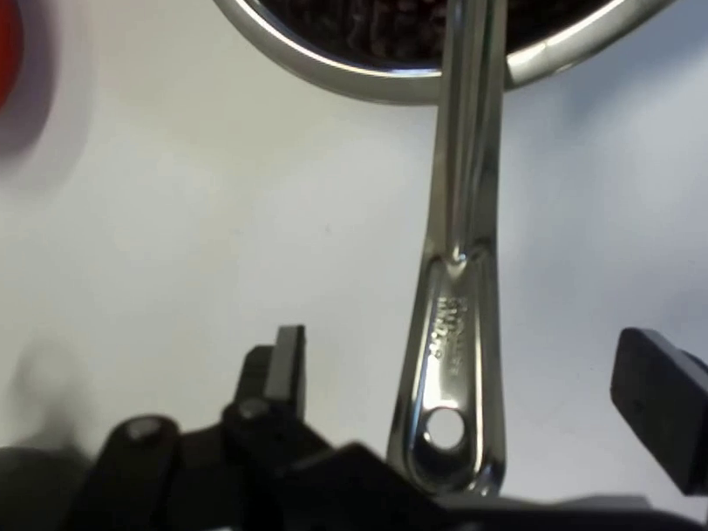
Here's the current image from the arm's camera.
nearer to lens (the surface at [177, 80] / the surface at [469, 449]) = surface at [469, 449]
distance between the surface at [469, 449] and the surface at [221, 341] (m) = 0.23
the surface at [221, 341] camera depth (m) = 0.35
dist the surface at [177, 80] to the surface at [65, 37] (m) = 0.09
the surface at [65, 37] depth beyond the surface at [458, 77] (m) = 0.21
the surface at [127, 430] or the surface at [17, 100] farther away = surface at [17, 100]
